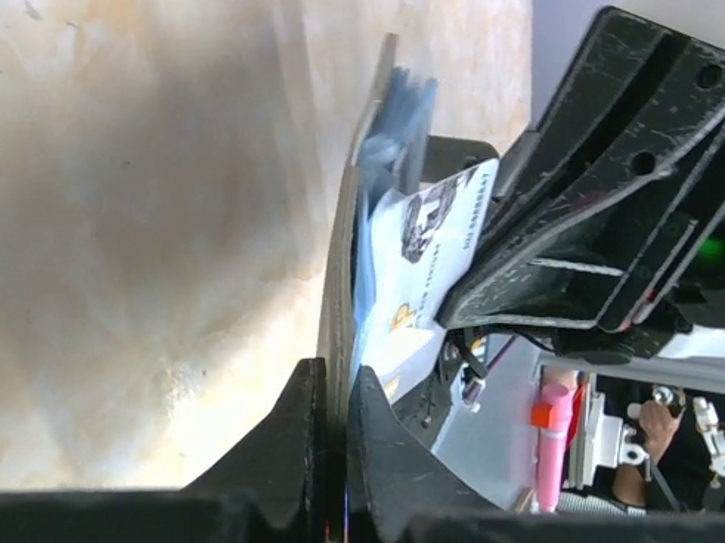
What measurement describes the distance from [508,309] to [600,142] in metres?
0.06

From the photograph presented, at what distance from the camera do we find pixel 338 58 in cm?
29.6

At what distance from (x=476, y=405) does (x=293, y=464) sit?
50.0 cm

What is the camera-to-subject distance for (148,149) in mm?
192

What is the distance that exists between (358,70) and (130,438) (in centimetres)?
20.4

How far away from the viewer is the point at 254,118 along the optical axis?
240mm

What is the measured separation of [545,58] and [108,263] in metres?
0.63

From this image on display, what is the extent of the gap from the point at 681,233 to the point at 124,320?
0.19 m

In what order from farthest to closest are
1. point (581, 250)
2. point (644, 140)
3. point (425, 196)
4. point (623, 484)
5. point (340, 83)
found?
point (623, 484), point (340, 83), point (581, 250), point (644, 140), point (425, 196)

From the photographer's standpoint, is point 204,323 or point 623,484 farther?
point 623,484

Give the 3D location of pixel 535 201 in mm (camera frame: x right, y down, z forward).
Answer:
(56, -23, 211)

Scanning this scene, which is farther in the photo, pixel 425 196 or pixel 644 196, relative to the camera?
pixel 644 196

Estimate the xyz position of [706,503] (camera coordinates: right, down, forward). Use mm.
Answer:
(749, 507, 1391)

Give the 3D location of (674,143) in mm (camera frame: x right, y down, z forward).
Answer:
(98, -40, 206)

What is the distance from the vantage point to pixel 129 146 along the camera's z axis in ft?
0.61

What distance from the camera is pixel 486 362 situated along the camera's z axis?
2.005 feet

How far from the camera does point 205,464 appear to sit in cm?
23.3

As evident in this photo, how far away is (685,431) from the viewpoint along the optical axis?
144.6 cm

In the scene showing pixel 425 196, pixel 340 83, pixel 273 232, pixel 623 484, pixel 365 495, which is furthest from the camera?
pixel 623 484

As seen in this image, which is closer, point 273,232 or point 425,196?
point 425,196

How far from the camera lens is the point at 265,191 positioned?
25.2 cm

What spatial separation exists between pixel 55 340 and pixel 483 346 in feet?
1.54

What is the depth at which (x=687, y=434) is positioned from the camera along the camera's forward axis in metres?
1.44
